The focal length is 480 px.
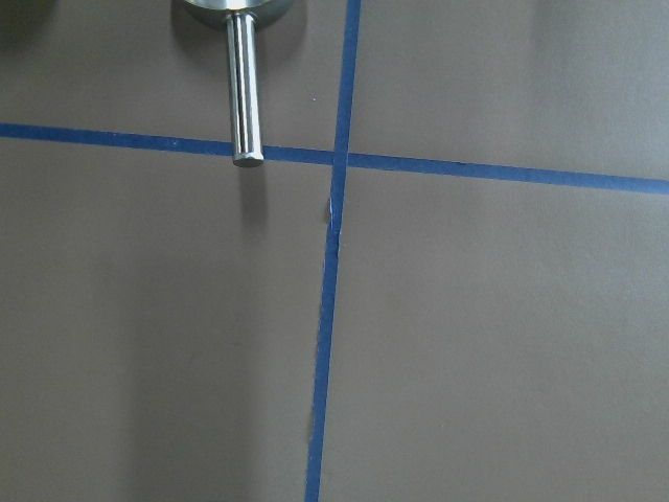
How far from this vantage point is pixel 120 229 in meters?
0.34

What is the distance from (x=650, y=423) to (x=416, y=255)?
0.700ft

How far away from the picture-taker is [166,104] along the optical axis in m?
0.35

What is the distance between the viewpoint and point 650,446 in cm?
35.5

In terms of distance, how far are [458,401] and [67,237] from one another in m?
0.30

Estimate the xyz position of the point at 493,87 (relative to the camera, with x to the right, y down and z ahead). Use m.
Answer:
(0.116, -0.119, 0.355)

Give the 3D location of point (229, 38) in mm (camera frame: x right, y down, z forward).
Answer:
(-67, -132, 302)

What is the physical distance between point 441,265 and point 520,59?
0.535 ft

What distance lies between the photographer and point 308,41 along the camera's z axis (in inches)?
13.79

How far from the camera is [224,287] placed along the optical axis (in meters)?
0.35

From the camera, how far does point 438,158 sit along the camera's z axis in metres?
0.35

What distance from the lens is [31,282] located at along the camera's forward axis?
341mm

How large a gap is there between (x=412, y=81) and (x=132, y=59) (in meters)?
0.20

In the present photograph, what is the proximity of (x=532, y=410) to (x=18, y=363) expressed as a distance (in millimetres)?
369

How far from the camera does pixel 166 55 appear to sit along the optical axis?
34.7cm

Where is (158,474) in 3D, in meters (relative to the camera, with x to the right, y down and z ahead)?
(-0.126, 0.159, 0.342)

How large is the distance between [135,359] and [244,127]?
0.18 m

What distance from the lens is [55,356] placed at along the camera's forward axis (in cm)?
34.1
